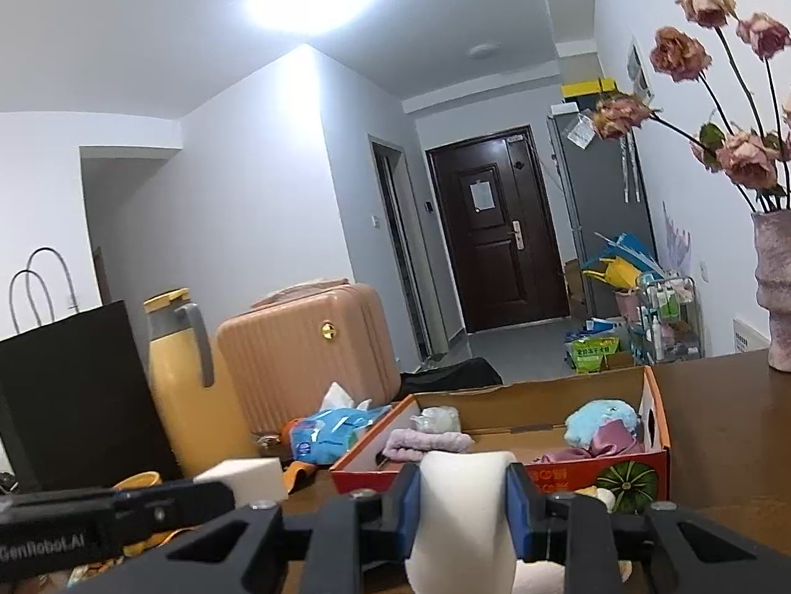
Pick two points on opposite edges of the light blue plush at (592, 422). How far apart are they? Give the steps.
Actual size ≈ 8.6 cm
Edges: (565, 432), (634, 408)
Size in pixels = √((634 − 565)² + (432 − 408)²) = 73 px
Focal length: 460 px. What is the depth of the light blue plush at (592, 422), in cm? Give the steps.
Depth = focal length × actual size / size in pixels = 460 × 8.6 / 73 = 54.2 cm
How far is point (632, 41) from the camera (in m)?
1.78
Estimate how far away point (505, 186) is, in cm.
465.6
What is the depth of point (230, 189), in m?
2.96
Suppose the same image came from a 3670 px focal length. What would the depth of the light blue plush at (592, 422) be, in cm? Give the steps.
Depth = focal length × actual size / size in pixels = 3670 × 8.6 / 73 = 432.4 cm
